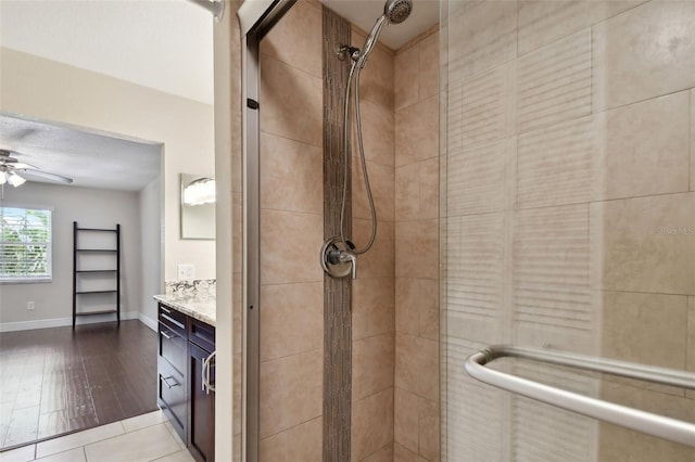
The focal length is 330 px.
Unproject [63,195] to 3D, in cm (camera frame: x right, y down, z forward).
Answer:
(-490, -61, 565)

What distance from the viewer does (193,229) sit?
289cm

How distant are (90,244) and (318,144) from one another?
6.32 metres

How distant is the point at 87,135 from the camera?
3.23 meters

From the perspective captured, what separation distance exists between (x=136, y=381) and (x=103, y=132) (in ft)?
7.43

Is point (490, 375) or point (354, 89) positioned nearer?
point (490, 375)

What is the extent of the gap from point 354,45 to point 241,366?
61.4 inches

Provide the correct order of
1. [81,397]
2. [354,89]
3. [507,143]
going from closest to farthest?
[507,143] → [354,89] → [81,397]

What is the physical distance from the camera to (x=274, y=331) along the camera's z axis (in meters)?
1.29

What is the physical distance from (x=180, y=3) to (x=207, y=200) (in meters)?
1.60

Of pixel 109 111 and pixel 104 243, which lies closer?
pixel 109 111

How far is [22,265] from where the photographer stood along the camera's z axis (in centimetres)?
529

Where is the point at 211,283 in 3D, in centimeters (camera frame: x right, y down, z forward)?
(-122, 47, 293)

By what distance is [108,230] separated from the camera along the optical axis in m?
6.01

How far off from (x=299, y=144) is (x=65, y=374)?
3.67 metres

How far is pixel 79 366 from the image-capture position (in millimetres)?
3523

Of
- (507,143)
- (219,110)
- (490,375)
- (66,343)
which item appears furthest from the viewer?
(66,343)

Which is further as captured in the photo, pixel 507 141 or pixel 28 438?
pixel 28 438

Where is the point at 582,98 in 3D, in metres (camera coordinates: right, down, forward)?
(0.51, -0.29, 0.71)

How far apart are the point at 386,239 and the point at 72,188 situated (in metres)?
6.45

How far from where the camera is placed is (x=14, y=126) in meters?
2.98

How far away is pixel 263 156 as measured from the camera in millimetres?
1276

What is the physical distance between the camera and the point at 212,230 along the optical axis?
9.81 ft
